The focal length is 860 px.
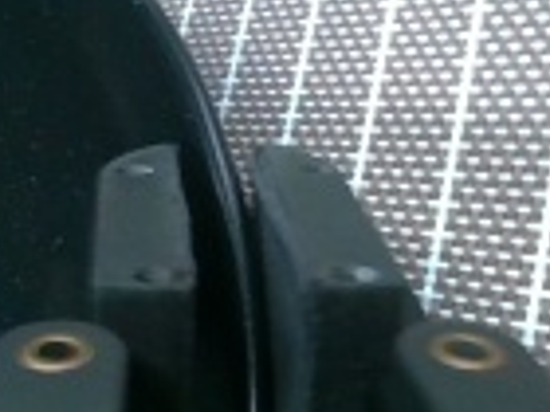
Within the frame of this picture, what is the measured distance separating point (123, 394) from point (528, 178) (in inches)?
2.50

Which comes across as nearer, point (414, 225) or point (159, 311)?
point (159, 311)

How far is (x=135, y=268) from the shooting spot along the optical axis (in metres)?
0.075

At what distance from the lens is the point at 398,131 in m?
0.119

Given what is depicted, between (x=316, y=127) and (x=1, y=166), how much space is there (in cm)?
6.5

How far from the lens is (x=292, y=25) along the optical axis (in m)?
0.134

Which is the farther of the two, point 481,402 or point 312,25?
point 312,25

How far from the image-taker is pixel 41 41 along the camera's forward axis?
5.99 inches

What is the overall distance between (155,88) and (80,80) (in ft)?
0.087

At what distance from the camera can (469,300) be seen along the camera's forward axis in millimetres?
107

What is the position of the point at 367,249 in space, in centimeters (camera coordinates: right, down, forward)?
(0.8, 0.4, 8.0)

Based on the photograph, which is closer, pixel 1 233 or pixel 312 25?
pixel 312 25

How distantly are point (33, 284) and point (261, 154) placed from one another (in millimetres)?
59

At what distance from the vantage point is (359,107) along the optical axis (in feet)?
0.404

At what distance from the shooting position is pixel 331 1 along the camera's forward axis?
5.17 inches

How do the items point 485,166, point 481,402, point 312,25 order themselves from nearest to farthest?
point 481,402
point 485,166
point 312,25

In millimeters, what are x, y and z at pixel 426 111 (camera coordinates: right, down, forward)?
(20, -13, 118)

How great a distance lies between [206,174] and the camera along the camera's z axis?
0.313 feet

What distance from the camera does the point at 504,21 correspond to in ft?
0.380

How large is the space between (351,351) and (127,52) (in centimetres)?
6.7

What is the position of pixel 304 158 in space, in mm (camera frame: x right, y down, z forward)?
(3, -6, 103)

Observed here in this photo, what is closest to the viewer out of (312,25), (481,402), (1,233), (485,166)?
(481,402)

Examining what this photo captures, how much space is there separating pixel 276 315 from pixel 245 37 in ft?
0.216
